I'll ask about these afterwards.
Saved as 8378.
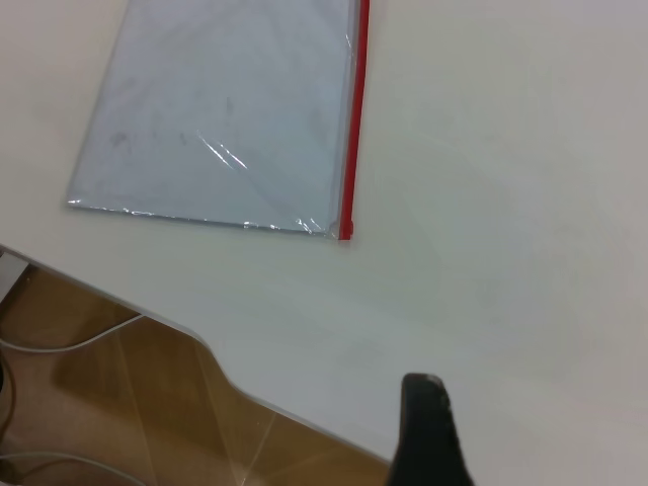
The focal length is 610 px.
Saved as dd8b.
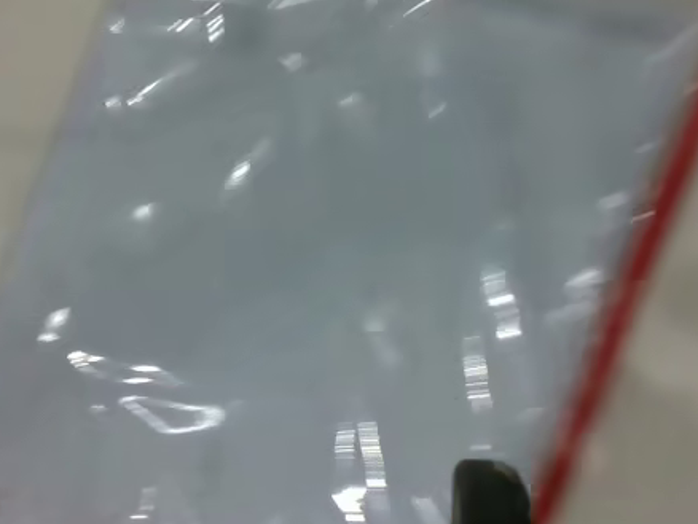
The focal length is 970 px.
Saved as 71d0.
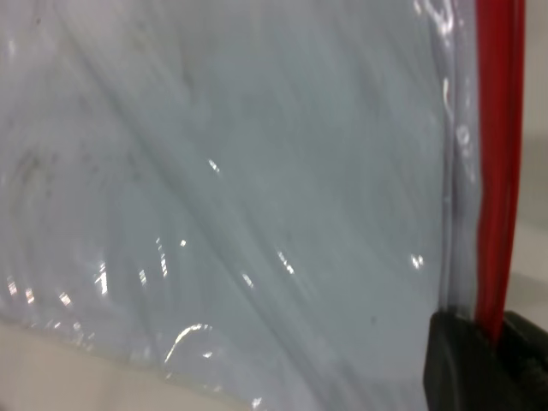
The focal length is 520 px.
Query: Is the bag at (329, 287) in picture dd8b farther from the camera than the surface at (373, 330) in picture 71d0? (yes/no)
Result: Yes.
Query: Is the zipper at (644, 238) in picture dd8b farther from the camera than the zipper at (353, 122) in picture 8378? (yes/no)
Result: No.
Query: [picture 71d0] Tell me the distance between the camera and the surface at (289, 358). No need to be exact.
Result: Roughly 20 cm.
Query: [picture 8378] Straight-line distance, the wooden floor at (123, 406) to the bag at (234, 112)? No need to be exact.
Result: Roughly 79 cm.
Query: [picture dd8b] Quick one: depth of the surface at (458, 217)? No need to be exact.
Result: Roughly 34 cm.
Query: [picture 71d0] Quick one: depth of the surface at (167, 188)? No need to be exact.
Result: Roughly 22 cm.
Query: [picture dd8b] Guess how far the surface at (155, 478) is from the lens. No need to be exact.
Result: Roughly 36 cm.
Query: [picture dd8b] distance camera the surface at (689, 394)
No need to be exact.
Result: Roughly 32 cm.
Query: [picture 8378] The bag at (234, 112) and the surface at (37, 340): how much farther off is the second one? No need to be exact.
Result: Roughly 65 cm.
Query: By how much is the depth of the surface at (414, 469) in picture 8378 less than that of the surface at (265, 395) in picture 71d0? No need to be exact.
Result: 12 cm.
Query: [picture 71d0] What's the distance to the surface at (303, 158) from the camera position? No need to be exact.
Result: Roughly 20 cm.
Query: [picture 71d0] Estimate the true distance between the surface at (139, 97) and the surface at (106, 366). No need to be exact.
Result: Roughly 12 cm.
